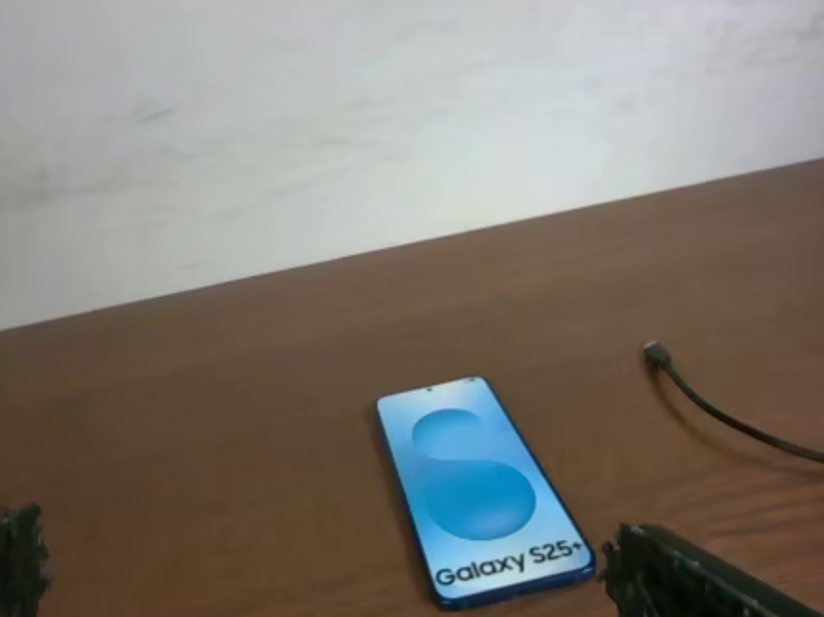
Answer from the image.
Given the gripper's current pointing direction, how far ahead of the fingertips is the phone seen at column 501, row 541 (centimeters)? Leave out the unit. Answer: 15.1
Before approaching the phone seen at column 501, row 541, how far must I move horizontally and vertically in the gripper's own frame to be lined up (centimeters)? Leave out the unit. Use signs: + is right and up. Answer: (+7.8, -14.7)
